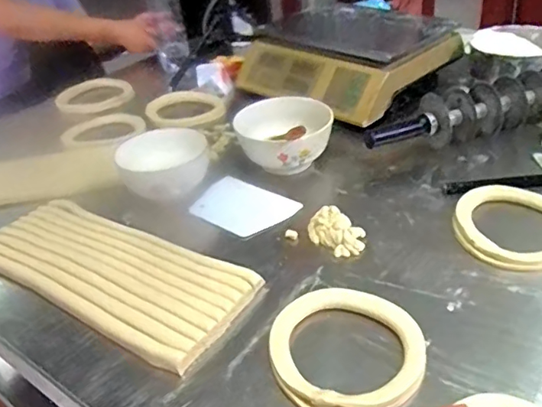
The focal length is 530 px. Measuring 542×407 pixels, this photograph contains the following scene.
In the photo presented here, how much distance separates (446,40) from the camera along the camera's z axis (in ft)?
3.300

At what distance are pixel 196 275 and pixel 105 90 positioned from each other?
72.6 centimetres

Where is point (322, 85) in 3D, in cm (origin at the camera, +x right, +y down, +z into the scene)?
(9.6, -21.7, 97.7)

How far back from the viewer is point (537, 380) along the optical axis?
1.567ft

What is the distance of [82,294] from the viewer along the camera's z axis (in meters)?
0.612

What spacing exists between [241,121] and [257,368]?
435 mm

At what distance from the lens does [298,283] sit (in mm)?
616

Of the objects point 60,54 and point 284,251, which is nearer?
point 284,251

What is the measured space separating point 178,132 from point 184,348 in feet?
1.309

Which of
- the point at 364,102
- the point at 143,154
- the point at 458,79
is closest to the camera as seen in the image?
the point at 143,154

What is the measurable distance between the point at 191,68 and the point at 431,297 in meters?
0.846

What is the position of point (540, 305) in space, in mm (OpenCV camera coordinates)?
(284, 108, 553)

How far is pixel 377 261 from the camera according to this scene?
2.086 feet

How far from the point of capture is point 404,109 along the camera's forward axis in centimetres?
101.1

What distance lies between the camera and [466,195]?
70.2 centimetres

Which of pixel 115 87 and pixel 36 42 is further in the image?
pixel 36 42

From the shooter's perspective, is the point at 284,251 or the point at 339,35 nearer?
the point at 284,251

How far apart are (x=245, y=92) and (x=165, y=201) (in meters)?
0.433

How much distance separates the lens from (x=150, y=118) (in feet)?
3.463

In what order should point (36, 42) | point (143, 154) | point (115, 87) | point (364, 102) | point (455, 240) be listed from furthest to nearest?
point (36, 42) > point (115, 87) > point (364, 102) > point (143, 154) > point (455, 240)

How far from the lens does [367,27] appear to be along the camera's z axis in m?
1.080

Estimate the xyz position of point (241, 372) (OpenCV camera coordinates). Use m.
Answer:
(-0.029, 0.166, 0.519)

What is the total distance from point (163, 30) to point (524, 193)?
99.1 centimetres
